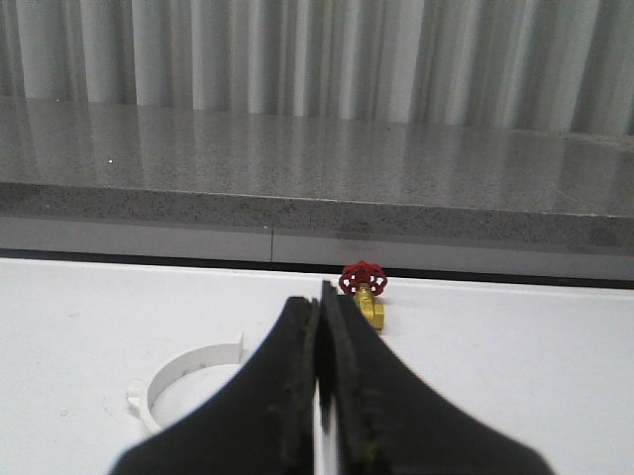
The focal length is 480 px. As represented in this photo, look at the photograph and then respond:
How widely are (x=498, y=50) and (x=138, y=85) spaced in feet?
2.652

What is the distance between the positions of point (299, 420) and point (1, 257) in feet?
2.145

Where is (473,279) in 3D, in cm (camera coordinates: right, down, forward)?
(19.7, 8.1, 61.9)

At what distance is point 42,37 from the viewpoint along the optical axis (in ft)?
3.566

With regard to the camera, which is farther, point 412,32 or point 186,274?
point 412,32

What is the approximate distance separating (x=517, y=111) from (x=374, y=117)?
32.0cm

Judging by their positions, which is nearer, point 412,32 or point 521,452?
point 521,452

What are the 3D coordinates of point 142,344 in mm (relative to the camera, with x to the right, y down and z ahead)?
(-161, 119, 448)

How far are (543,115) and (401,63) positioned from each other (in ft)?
1.156

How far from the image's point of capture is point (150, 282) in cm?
55.8

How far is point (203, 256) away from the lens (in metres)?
0.606

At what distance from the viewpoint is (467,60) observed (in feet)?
3.471

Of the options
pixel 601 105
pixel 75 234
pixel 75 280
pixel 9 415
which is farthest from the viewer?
pixel 601 105

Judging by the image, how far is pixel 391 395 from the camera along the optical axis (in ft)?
0.245

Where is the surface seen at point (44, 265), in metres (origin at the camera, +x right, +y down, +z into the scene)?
(-0.326, 0.060, 0.583)

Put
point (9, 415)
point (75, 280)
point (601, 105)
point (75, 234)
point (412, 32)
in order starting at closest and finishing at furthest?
1. point (9, 415)
2. point (75, 280)
3. point (75, 234)
4. point (412, 32)
5. point (601, 105)

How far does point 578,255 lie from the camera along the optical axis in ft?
1.966

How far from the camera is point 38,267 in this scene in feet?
1.891

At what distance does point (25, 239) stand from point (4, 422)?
30.2 centimetres

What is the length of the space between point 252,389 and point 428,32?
1.089 meters

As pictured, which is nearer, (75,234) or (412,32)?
(75,234)

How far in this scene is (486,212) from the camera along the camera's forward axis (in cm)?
55.1

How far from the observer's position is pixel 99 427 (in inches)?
13.97
